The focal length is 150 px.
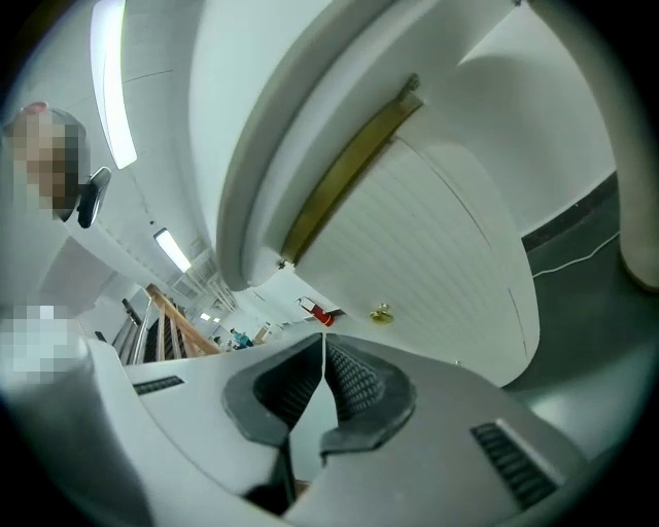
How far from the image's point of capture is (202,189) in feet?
4.41

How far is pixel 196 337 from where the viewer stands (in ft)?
5.55

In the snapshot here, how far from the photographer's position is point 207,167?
1033 millimetres

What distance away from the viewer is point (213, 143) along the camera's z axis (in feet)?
2.67

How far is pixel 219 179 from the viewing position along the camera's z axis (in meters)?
1.08

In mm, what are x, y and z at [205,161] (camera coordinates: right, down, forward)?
(-1068, -854, 991)

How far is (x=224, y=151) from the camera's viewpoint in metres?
0.83

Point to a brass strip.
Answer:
(350, 170)

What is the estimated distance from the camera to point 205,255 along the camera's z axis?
279.3cm

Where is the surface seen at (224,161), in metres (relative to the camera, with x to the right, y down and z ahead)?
(-0.763, -0.725, 0.897)

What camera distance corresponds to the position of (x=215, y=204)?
1.40 metres
